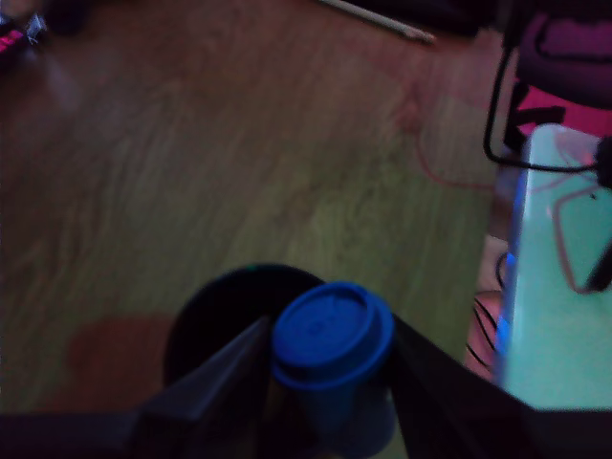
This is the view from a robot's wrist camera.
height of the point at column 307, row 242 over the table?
~0 mm
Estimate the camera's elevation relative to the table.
~267 mm
